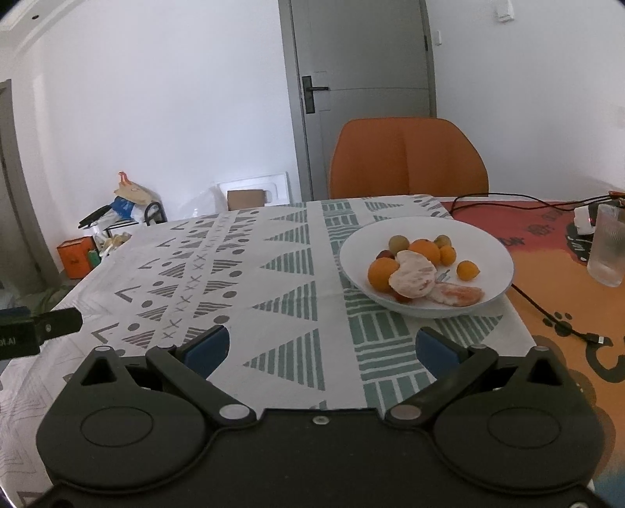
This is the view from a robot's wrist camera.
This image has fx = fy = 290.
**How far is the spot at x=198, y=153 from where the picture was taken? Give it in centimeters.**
~169.1 cm

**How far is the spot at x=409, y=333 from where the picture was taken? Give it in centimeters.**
~26.7 cm

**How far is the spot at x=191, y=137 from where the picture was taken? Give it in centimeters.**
~163.8 cm

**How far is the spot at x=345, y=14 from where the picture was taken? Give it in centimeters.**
~126.7 cm

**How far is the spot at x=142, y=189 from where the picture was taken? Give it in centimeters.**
~173.7 cm

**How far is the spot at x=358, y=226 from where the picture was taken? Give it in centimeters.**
~47.4 cm

